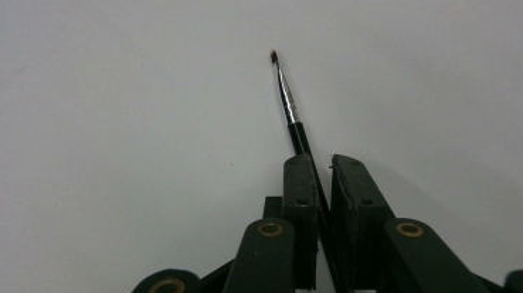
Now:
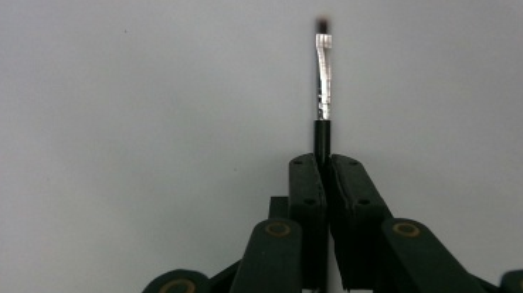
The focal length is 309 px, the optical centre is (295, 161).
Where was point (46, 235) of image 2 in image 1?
[40, 240]
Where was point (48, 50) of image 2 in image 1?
[78, 81]
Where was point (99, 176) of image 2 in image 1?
[104, 178]
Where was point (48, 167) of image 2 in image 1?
[58, 174]
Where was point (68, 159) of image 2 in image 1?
[78, 165]
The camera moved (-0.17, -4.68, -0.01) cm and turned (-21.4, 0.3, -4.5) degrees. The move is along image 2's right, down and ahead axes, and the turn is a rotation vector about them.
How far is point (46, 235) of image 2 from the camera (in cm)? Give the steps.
Same point in image 1: (40, 240)
Lens distortion: small
Corrected for the turn = (40, 240) rotated by (21.4, -0.3, 4.5) degrees = (40, 103)
Disparity in y = 103 − 235 = -132 px
Pixels from centre = 103 − 161 = -58 px
Depth = (focal length × move down − pixels from centre × move ahead) / disparity = (309 × (-4.68) − (-58) × (-0.01)) / (-132) = (-1446.12 − 0.58) / (-132) = -1446.7 / (-132) = 11.0 cm
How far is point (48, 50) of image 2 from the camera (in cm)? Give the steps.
Same point in image 1: (78, 81)
Lens distortion: small
Corrected for the turn = (78, 81) rotated by (21.4, -0.3, 4.5) degrees = (43, -86)
Disparity in y = -86 − 50 = -136 px
Pixels from centre = -86 − 161 = -247 px
Depth = (focal length × move down − pixels from centre × move ahead) / disparity = (309 × (-4.68) − (-247) × (-0.01)) / (-136) = (-1446.12 − 2.47) / (-136) = -1448.59 / (-136) = 10.7 cm
